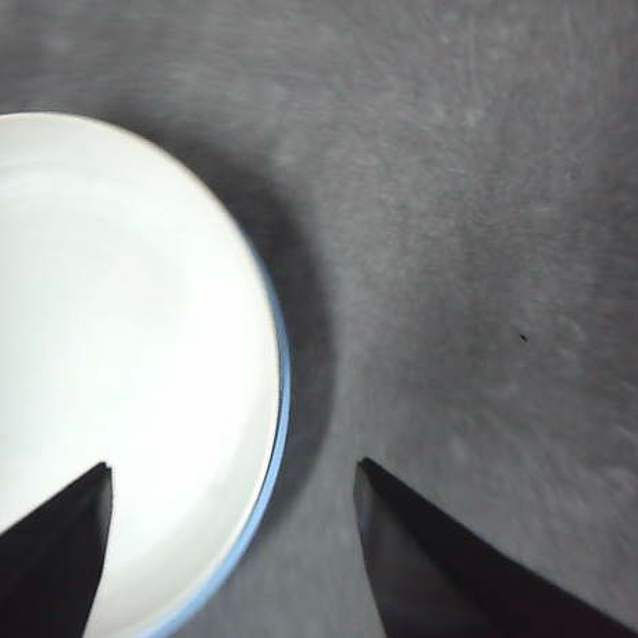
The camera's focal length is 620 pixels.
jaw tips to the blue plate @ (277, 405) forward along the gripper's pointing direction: 0.073m
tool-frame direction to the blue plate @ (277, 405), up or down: Down
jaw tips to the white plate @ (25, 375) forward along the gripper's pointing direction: 0.126m
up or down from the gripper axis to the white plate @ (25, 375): Down
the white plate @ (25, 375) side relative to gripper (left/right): Left
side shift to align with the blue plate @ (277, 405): Right: 0.014m
